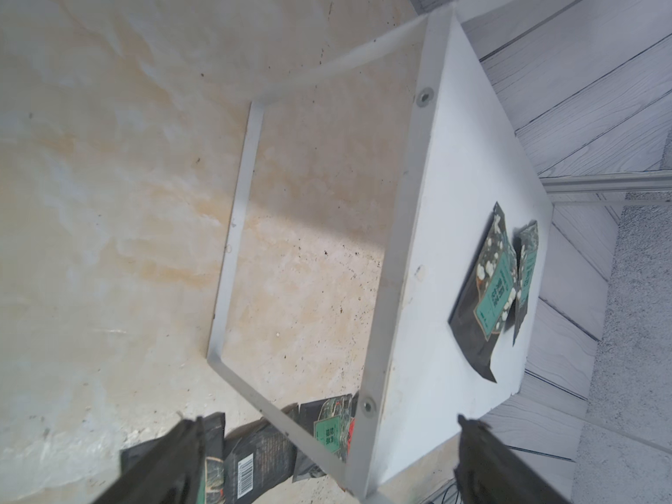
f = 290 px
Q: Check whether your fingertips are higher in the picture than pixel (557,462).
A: yes
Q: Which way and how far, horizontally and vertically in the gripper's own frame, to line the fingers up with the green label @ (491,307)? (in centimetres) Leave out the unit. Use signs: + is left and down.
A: (-11.1, 2.2)
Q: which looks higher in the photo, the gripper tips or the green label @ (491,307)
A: the green label @ (491,307)
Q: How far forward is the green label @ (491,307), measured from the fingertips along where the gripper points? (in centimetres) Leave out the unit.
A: 9.5
